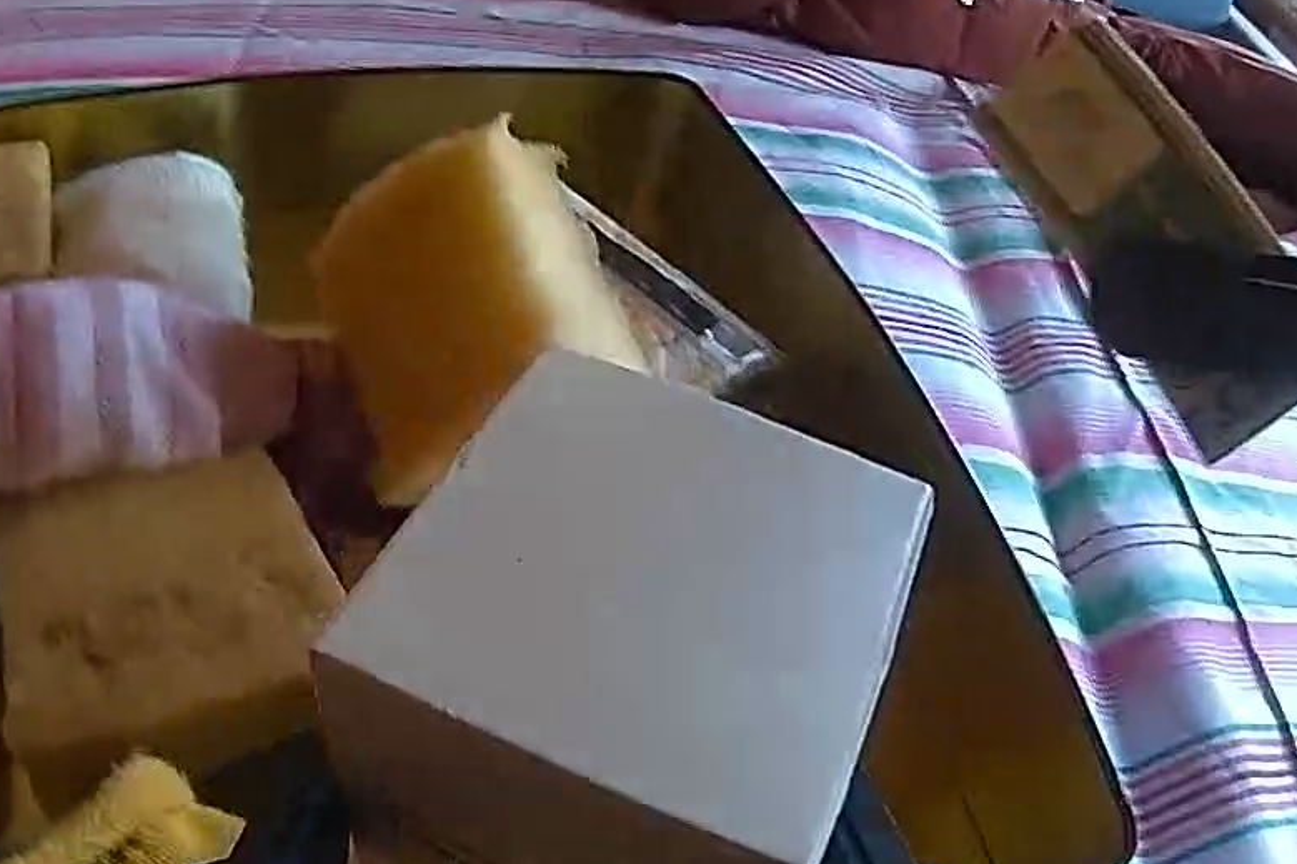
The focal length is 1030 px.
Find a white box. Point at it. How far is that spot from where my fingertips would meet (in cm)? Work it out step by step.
Where the fingertips would meet: at (564, 767), depth ≈ 13.1 cm
White box: at (603, 680), depth ≈ 9.0 cm
Forward = object depth − fingertip depth = 9.0 − 13.1 = -4.1 cm
Right of the fingertips ≈ 0.4 cm
Down from the fingertips ≈ -1.9 cm
Straight-line distance = √(forward² + right² + down²) = √((-4.1)² + 0.4² + (-1.9)²) = 4.5 cm
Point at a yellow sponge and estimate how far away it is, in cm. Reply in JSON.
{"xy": [455, 267], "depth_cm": 20.7}
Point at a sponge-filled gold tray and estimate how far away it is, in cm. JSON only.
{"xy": [983, 748], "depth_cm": 20.8}
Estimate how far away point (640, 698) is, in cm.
8.9
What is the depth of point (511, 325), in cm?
19.7
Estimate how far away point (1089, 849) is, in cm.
17.2
